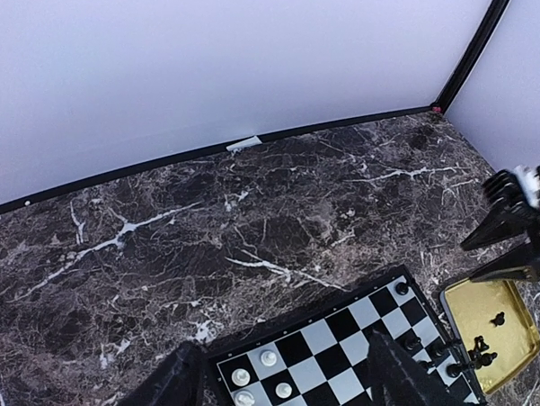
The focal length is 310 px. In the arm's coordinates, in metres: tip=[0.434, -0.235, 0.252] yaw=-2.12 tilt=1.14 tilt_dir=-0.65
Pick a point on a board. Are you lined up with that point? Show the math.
Board: at (320, 349)
Where the gripper would land if it went straight down: (236, 391)
Gap right in the picture ~ 0.087 m
Gap up in the picture ~ 0.048 m
Picture right, in the arm's axes = (cos(yaw), sin(yaw)) = (cos(-2.12), sin(-2.12)) = (-0.522, -0.853)
Picture up, in the arm's axes = (-sin(yaw), cos(yaw)) = (0.853, -0.522)
Move = gap right * picture right + gap up * picture up = 0.087 * (-0.522, -0.853) + 0.048 * (0.853, -0.522) = (-0.004, -0.099) m
New position = tip + move = (0.434, -0.235) + (-0.004, -0.099) = (0.430, -0.334) m
Distance to move = sqrt((-0.004)**2 + (-0.099)**2) = 0.099 m
Lined up (within 0.02 m)? 0.099 >= 0.02, so no
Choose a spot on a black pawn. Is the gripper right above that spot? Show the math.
Black pawn: at (402, 288)
Where the gripper would land if it went straight down: (236, 391)
Gap right in the picture ~ 0.200 m
Gap up in the picture ~ 0.122 m
Picture right, in the arm's axes = (cos(yaw), sin(yaw)) = (cos(-2.12), sin(-2.12)) = (-0.522, -0.853)
Picture up, in the arm's axes = (-sin(yaw), cos(yaw)) = (0.853, -0.522)
Move = gap right * picture right + gap up * picture up = 0.200 * (-0.522, -0.853) + 0.122 * (0.853, -0.522) = (0.000, -0.234) m
New position = tip + move = (0.434, -0.235) + (0.000, -0.234) = (0.434, -0.469) m
Distance to move = sqrt(0.000**2 + (-0.234)**2) = 0.234 m
Lined up (within 0.02 m)? 0.234 >= 0.02, so no
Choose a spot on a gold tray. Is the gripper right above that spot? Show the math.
Gold tray: at (472, 304)
Where the gripper would land if it went straight down: (236, 391)
Gap right in the picture ~ 0.339 m
Gap up in the picture ~ 0.100 m
Picture right, in the arm's axes = (cos(yaw), sin(yaw)) = (cos(-2.12), sin(-2.12)) = (-0.522, -0.853)
Picture up, in the arm's axes = (-sin(yaw), cos(yaw)) = (0.853, -0.522)
Move = gap right * picture right + gap up * picture up = 0.339 * (-0.522, -0.853) + 0.100 * (0.853, -0.522) = (-0.092, -0.341) m
New position = tip + move = (0.434, -0.235) + (-0.092, -0.341) = (0.342, -0.576) m
Distance to move = sqrt((-0.092)**2 + (-0.341)**2) = 0.353 m
Lined up (within 0.02 m)? 0.353 >= 0.02, so no
